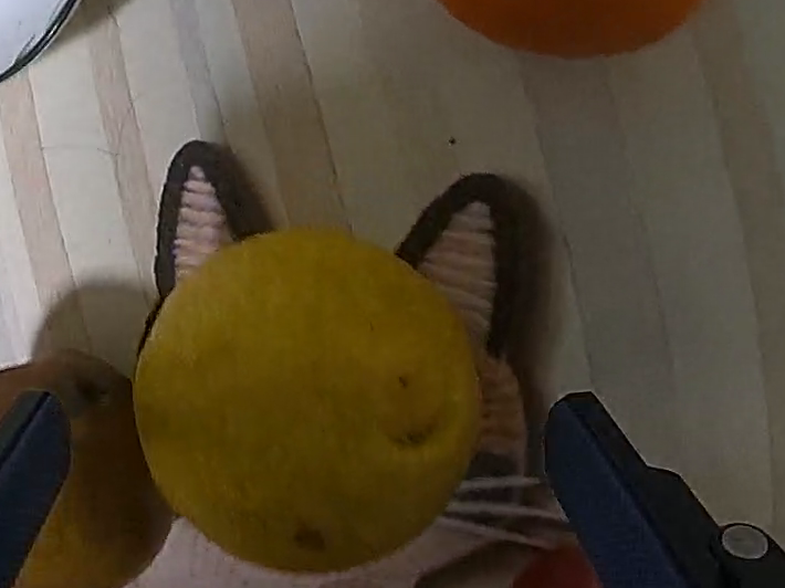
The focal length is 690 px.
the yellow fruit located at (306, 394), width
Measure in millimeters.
I'd say 58 millimeters.
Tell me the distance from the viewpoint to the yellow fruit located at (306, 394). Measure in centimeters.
It's roughly 9.8 centimeters from the lens.
